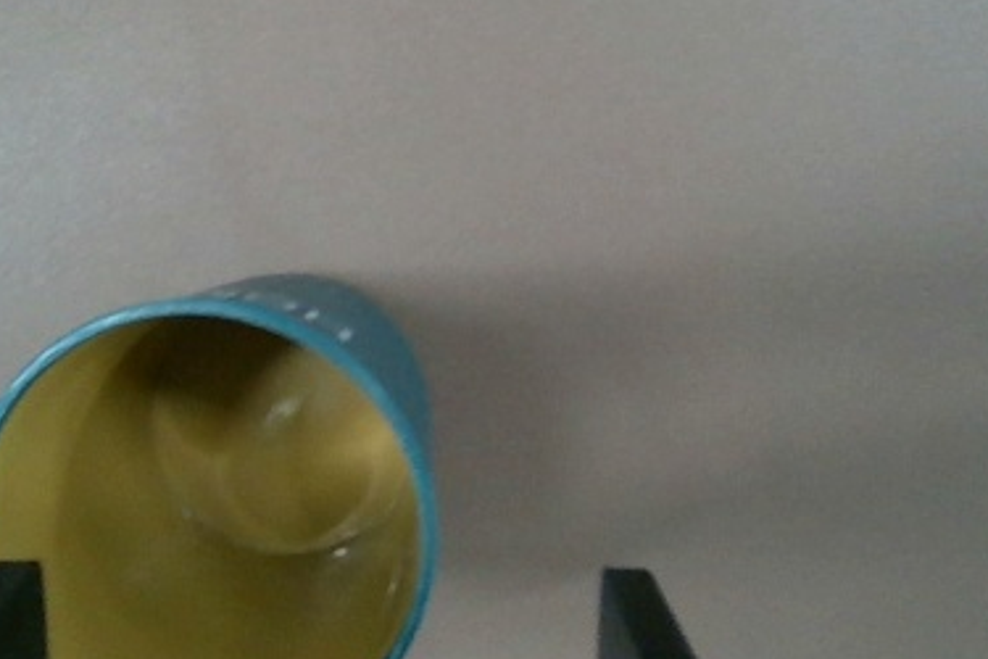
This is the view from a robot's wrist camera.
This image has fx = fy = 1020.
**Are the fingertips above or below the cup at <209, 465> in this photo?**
Below.

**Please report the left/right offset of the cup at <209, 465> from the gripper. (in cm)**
Left 3.9 cm.

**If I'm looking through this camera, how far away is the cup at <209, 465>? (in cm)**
27.1 cm.

